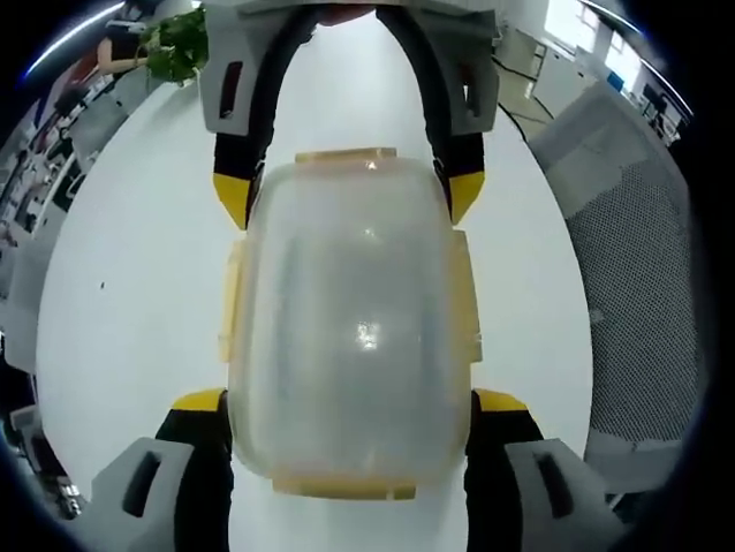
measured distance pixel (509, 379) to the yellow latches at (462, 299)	8.5 cm
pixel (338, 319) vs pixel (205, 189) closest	pixel (338, 319)
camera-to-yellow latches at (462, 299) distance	13.4 cm
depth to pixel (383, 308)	13.9 cm
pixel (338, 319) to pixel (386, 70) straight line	43.0 cm
